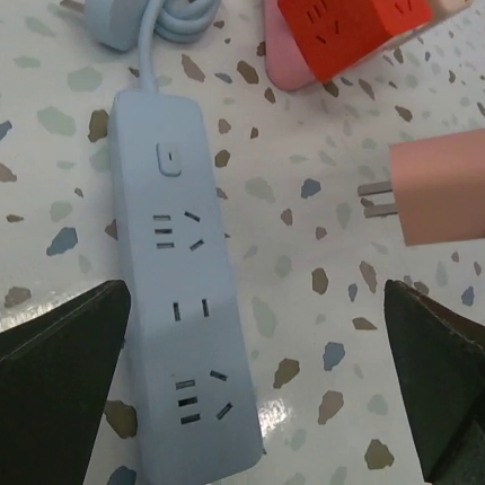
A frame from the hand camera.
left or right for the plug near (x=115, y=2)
Left.

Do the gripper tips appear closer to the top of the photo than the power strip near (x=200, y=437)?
Yes.

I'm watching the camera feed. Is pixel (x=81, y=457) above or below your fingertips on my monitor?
Below.

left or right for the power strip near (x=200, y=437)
Left.

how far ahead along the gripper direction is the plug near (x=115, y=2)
5.7 inches.

